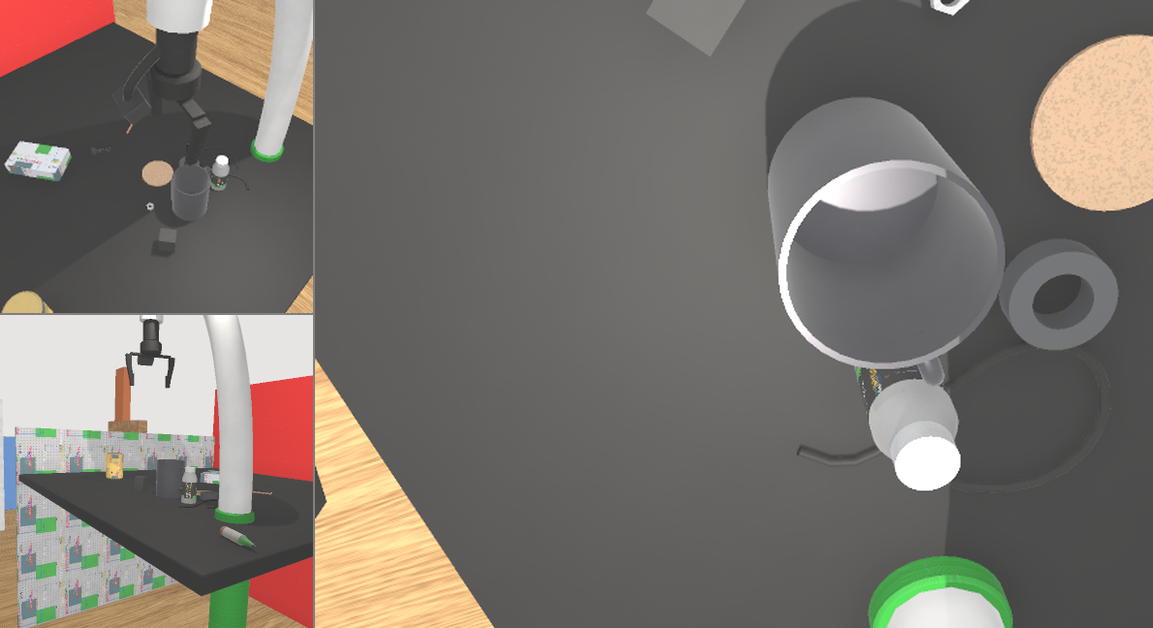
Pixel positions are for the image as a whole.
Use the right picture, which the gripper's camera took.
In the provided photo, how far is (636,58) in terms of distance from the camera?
0.42 metres

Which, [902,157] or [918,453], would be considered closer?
[902,157]

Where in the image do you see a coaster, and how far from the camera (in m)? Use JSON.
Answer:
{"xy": [1121, 122], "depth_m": 0.432}

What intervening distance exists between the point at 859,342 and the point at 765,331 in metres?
0.11

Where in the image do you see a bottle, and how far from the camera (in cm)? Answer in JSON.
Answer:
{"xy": [911, 424], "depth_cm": 40.7}

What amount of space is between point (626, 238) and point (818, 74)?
130 millimetres

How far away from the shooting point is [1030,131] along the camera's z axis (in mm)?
438

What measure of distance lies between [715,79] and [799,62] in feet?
0.14

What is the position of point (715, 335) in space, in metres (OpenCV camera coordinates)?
(-0.010, 0.012, 0.487)

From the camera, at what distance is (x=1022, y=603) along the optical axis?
57.2 centimetres

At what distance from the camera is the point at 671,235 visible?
46.1cm

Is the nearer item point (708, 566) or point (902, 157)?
point (902, 157)

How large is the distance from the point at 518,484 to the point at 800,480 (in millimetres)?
171

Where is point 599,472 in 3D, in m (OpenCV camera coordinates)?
(-0.081, 0.095, 0.526)

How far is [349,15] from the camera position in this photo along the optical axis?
413 millimetres

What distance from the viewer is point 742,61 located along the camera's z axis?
16.63 inches

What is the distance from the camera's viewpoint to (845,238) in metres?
0.46

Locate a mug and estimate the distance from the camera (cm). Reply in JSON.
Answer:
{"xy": [880, 238], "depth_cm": 45.8}

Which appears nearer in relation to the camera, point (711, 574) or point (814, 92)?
point (814, 92)

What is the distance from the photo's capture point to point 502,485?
530mm
